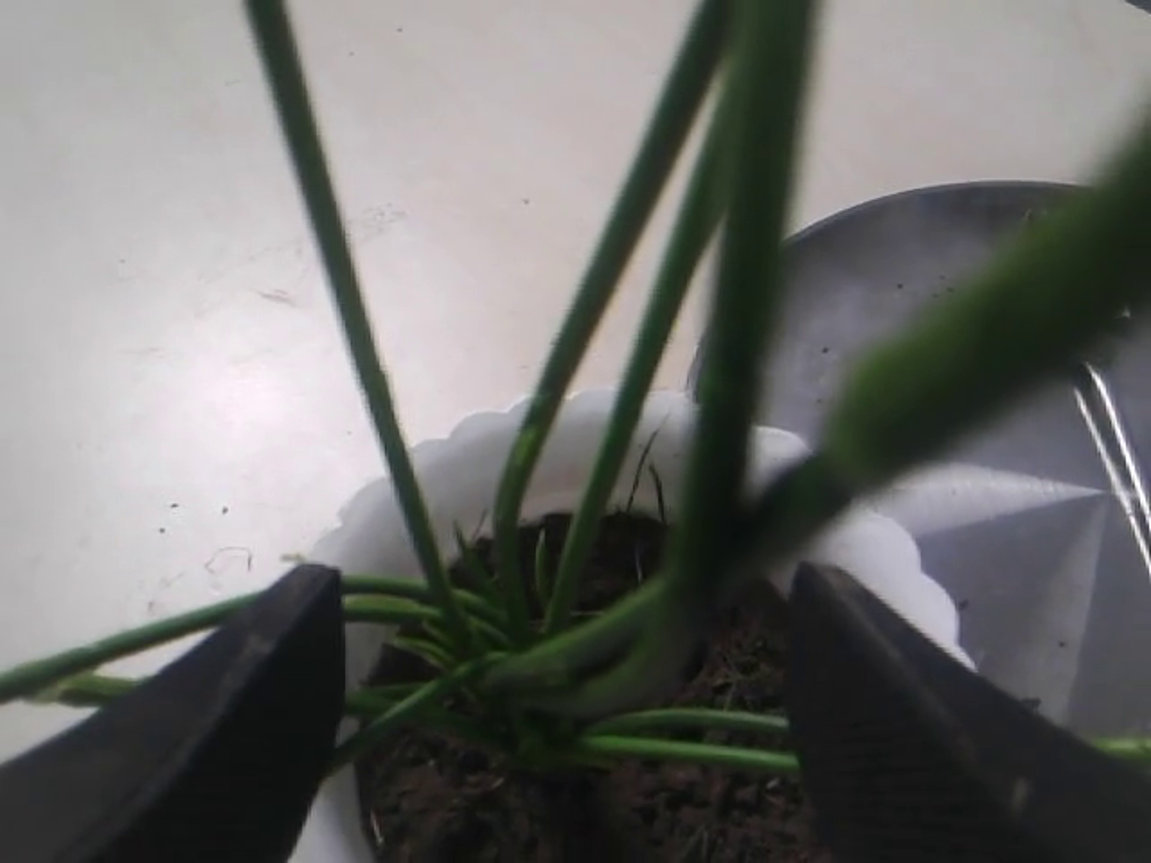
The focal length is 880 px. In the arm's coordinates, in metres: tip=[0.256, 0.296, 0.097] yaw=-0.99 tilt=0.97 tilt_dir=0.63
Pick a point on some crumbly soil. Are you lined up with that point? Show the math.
Crumbly soil: pixel (720, 774)
Where the gripper would land if lowered vertically: (583, 737)
Offset right in the picture ≈ 0.026 m
Offset up in the picture ≈ -0.005 m
Picture right, in the arm's axes = (cos(yaw), sin(yaw)) = (cos(-0.99), sin(-0.99)) = (0.549, -0.836)
Picture up, in the arm's axes = (-sin(yaw), cos(yaw)) = (0.836, 0.549)
Move = offset right × picture right + offset up × picture up = 0.026 × (0.549, -0.836) + (-0.005) × (0.836, 0.549) = (0.010, -0.024) m
Target = tip + move = (0.256, 0.296) + (0.010, -0.024) = (0.266, 0.272) m
Distance to move = √(0.010² + (-0.024)²) = 0.026 m
Lined up (within 0.02 m)? 0.026 ≥ 0.02, so no
